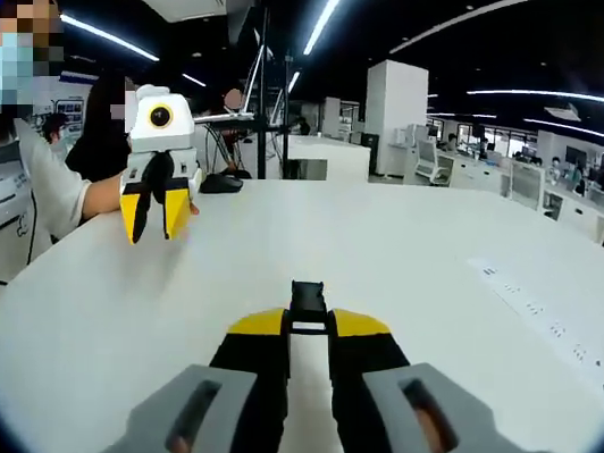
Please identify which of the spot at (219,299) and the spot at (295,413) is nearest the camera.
The spot at (295,413) sits closer.
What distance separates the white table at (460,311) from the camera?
172 mm, roughly.
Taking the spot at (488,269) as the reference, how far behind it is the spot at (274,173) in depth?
Close to 1700 mm.
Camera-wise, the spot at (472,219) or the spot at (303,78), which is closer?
The spot at (472,219) is nearer the lens.
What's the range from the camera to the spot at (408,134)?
That's 3748 mm.
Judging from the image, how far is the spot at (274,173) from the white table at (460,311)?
~1871 mm
